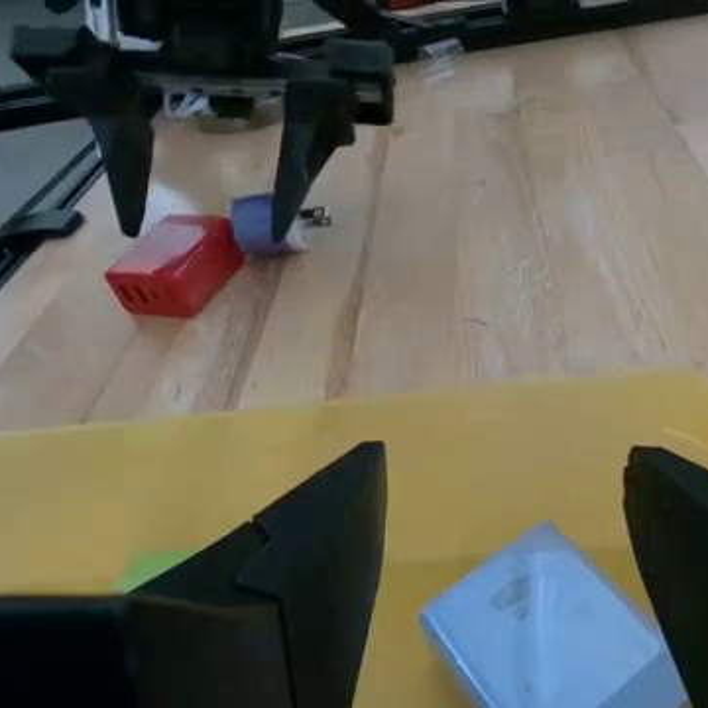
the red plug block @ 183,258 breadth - 6.8 cm
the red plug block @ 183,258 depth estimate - 31.5 cm
